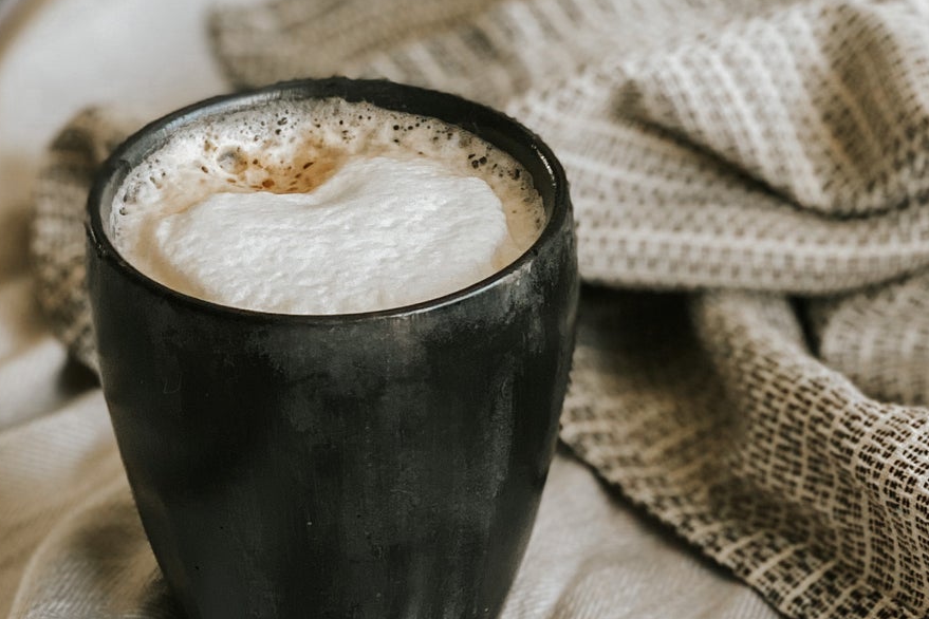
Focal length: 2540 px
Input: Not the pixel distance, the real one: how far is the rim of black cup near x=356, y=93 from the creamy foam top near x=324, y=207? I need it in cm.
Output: Around 3.8 centimeters.
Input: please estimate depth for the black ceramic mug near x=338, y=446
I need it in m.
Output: That's 0.409 meters.
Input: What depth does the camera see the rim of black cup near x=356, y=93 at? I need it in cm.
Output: 46.0 centimeters or so.
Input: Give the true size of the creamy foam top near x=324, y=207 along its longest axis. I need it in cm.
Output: Somewhere around 7.4 centimeters.
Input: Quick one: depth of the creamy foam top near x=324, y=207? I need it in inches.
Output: Close to 16.9 inches.
